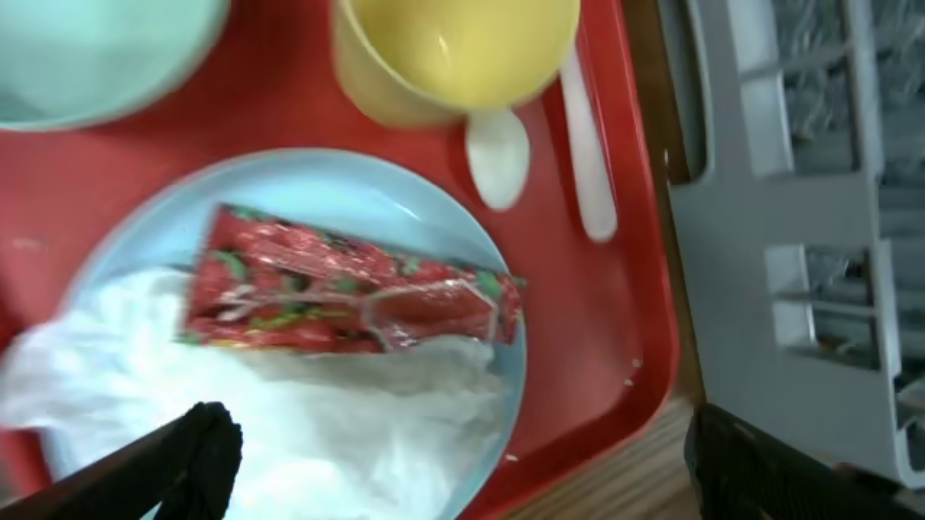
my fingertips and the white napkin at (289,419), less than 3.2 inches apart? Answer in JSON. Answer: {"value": false}
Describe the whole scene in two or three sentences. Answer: A red tray holds a light blue plate with a crumpled white napkin and a shiny red wrapper printed with strawberries on it. A yellow cup, a pale green container and white utensils are also on the tray. To the right is a grey rack or crate with openings, and the black tips of a gripper show at the bottom.
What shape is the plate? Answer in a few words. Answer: Round and flat
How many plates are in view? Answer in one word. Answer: One
